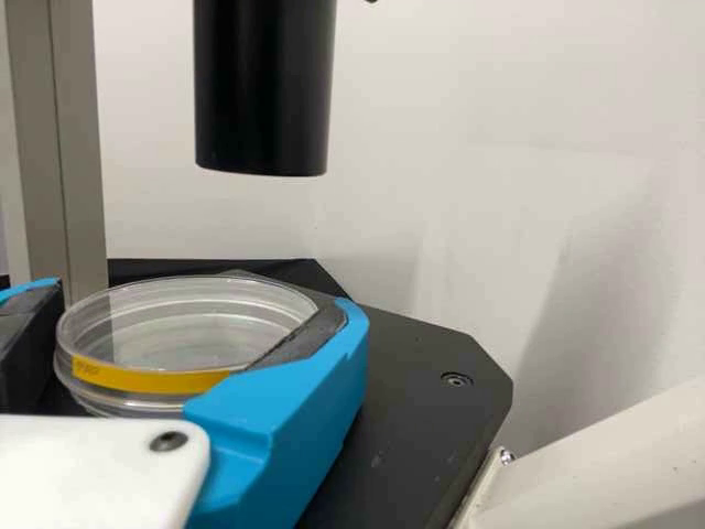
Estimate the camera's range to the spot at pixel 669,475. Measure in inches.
4.2 in
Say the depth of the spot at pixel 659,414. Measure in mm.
123 mm
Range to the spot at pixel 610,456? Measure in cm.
12.1 cm
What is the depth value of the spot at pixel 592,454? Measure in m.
0.127 m
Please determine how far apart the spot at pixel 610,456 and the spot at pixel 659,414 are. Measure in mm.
16 mm
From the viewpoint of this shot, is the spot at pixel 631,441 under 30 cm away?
yes
